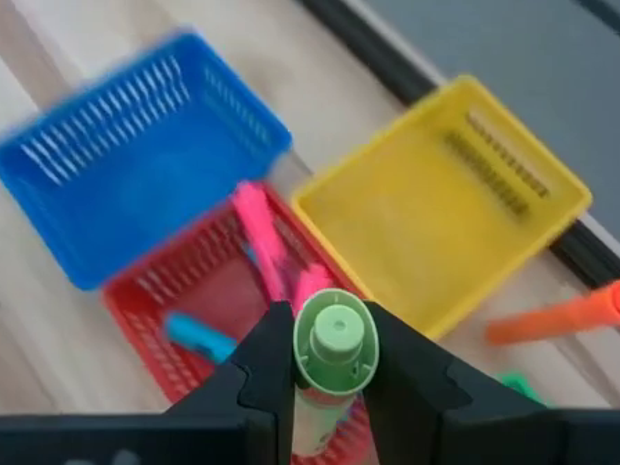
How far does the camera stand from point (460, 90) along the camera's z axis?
0.991 feet

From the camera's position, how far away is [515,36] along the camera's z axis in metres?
1.309

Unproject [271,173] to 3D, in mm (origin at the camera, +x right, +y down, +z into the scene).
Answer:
(-29, -43, 330)

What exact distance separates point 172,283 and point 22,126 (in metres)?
0.131

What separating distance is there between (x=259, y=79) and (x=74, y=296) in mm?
213

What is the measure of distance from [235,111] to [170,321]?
0.147 metres

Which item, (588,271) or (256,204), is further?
(588,271)

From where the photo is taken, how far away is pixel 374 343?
0.280ft

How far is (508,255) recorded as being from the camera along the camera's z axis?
30.5 centimetres

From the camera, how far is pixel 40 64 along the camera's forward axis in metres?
0.344

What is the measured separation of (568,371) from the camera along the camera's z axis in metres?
0.302

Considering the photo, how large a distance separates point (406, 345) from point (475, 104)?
10.34 inches

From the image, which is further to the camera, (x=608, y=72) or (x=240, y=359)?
(x=608, y=72)

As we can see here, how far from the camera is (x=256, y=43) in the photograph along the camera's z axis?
0.368m

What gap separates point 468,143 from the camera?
327 millimetres

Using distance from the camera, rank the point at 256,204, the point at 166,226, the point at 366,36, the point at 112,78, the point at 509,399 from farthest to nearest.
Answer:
the point at 366,36 → the point at 166,226 → the point at 112,78 → the point at 256,204 → the point at 509,399

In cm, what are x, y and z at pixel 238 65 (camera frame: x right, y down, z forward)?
(-5.8, -13.4, 35.9)

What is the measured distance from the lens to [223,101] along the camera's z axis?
1.028 ft

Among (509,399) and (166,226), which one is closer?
(509,399)

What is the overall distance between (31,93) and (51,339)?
0.193 metres

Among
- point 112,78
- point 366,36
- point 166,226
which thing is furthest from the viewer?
point 366,36

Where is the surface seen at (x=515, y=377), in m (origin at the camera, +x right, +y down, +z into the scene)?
(0.108, 0.076, 0.241)

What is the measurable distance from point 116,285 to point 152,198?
0.092m
